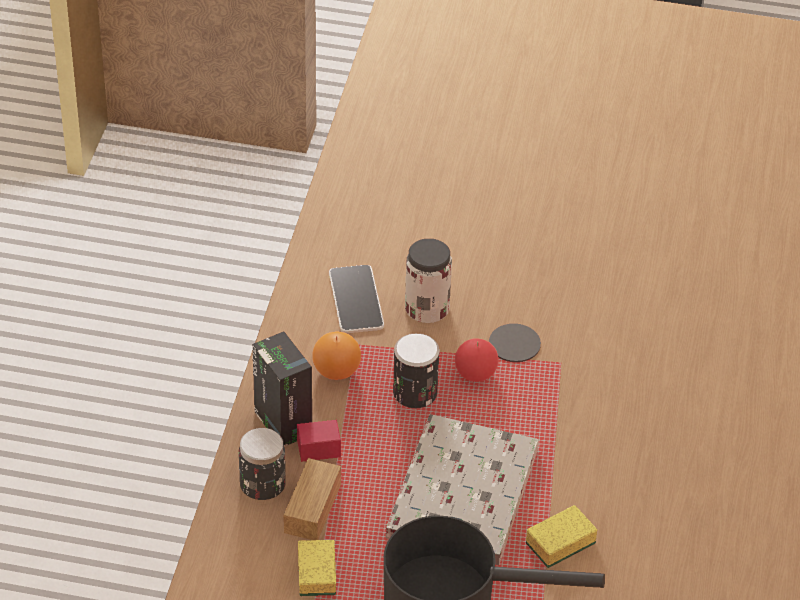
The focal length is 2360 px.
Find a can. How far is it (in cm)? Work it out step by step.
Position in the image: (415, 371)
Edges: (414, 408), (417, 334)
Size in the image = sqrt((417 - 414)^2 + (408 - 334)^2) = 74 px
Real size: about 12.5 cm
Distance = focal length * real size / size in the image = 2360 * 12.5 / 74 = 398.6 cm
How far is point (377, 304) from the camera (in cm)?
407.1
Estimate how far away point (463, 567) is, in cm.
367.4
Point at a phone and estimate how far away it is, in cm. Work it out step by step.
Position in the image: (356, 299)
Edges: (335, 303), (377, 294)
Size in the image = sqrt((377 - 335)^2 + (303 - 294)^2) = 43 px
Real size: about 7.5 cm
Distance = focal length * real size / size in the image = 2360 * 7.5 / 43 = 411.6 cm
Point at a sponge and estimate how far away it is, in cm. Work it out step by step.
Position in the image: (561, 536)
Edges: (533, 550), (589, 521)
Size in the image = sqrt((589 - 533)^2 + (550 - 521)^2) = 63 px
Real size: about 10.1 cm
Distance = focal length * real size / size in the image = 2360 * 10.1 / 63 = 378.3 cm
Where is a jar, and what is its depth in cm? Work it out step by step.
Position in the image: (428, 280)
Edges: (426, 322), (430, 238)
Size in the image = sqrt((430 - 426)^2 + (322 - 238)^2) = 84 px
Real size: about 14.9 cm
Distance = focal length * real size / size in the image = 2360 * 14.9 / 84 = 418.6 cm
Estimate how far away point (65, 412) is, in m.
5.10
